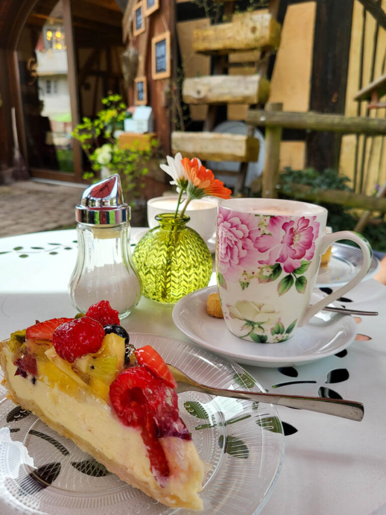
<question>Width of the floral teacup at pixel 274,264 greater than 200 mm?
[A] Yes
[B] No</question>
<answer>[B] No</answer>
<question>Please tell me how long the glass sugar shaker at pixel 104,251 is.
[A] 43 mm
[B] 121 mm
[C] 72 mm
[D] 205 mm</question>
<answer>[B] 121 mm</answer>
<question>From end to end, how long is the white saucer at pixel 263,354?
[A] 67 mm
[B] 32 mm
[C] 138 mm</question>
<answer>[C] 138 mm</answer>
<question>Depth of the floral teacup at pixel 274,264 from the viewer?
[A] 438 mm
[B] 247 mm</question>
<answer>[A] 438 mm</answer>
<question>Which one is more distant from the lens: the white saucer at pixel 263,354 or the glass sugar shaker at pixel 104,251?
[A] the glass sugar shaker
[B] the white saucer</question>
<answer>[A] the glass sugar shaker</answer>
